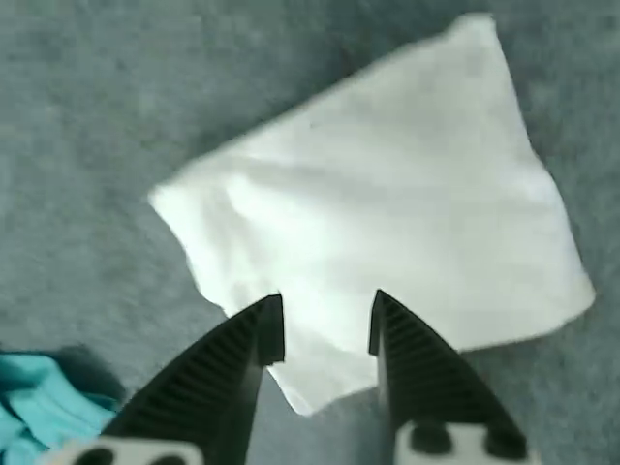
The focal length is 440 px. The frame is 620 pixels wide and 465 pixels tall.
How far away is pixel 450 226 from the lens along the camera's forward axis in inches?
8.23

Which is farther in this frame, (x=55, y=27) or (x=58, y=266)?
(x=58, y=266)

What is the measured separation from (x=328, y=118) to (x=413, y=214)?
0.197 feet

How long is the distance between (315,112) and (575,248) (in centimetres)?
14.5

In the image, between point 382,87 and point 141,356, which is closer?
point 382,87

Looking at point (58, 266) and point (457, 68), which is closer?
point (457, 68)

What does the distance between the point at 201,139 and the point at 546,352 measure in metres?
0.21

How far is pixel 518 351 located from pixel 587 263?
0.187 feet

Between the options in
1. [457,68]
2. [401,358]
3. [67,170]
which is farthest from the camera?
[67,170]

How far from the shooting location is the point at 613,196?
213 millimetres

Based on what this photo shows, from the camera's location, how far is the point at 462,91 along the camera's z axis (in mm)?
201

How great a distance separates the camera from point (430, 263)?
0.21 m

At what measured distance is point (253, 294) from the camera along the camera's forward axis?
0.21 m

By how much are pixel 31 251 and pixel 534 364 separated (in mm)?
272

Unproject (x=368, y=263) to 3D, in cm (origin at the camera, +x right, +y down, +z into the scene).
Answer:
(2.9, 1.4, 21.1)

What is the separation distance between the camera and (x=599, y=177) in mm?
211

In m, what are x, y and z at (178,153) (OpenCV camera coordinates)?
(-0.064, -0.039, 0.216)

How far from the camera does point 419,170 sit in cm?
20.5

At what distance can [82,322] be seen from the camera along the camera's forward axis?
0.779 feet

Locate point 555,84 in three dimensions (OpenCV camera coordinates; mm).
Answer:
(114, -69, 203)

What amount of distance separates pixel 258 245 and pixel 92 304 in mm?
103

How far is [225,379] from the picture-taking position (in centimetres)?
9.5

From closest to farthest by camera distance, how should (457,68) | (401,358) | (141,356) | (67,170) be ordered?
(401,358) < (457,68) < (67,170) < (141,356)
